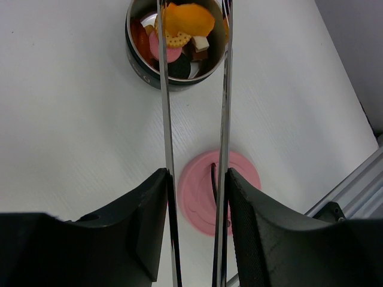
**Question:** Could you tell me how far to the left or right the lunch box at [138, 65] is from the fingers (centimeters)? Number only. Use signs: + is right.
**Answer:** -6

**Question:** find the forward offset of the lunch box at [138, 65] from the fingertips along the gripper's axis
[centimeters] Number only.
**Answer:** 15

